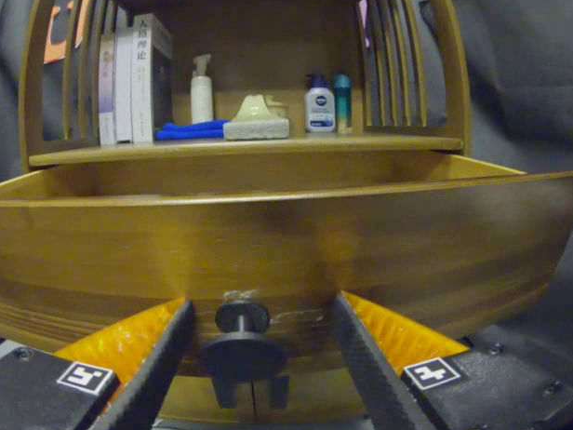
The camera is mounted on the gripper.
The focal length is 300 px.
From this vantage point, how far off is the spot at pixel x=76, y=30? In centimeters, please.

28.9 cm

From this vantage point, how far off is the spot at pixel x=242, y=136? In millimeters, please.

307 mm

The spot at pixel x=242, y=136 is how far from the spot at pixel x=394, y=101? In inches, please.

12.6 in

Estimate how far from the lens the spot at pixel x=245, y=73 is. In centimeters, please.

56.9 cm

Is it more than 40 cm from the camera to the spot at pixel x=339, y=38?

yes

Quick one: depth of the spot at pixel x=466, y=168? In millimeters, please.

279 mm

